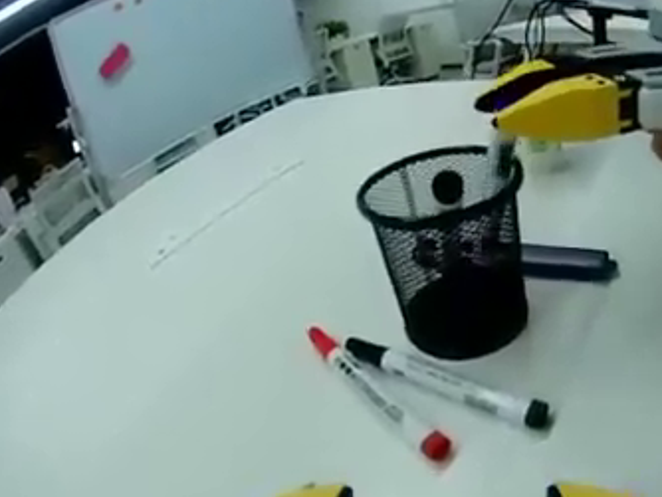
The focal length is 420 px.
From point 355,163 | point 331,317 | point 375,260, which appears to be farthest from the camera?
point 355,163

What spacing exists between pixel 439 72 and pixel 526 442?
5.073m

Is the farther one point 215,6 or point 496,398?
point 215,6

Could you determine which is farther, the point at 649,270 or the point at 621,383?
the point at 649,270

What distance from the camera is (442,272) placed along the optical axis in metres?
0.200

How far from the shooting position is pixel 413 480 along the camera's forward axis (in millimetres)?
178

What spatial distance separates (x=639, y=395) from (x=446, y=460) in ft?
0.350

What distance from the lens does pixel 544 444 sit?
16.4 centimetres

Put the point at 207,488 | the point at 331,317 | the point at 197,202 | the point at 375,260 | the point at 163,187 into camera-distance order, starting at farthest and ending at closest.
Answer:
the point at 163,187 > the point at 197,202 > the point at 375,260 > the point at 331,317 > the point at 207,488

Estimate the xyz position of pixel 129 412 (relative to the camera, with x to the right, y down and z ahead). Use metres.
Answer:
(-0.179, 0.128, 0.304)

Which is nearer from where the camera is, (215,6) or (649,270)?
(649,270)

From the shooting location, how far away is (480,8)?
2374mm

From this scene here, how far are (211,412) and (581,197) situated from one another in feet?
1.169

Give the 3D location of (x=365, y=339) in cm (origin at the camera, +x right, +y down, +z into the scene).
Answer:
(2.2, 6.1, 27.5)

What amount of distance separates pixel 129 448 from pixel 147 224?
52.9 cm

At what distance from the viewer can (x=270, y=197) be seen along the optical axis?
22.91 inches

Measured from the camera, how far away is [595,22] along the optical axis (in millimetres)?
717

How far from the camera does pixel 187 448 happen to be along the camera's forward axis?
0.250 m

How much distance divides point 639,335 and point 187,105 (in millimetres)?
1424

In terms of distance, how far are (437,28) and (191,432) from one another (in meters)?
5.286

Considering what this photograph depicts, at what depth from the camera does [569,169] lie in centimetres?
37.6

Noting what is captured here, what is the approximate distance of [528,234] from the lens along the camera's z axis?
0.307m

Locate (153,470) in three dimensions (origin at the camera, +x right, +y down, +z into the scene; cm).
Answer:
(-13.5, 14.4, 24.3)
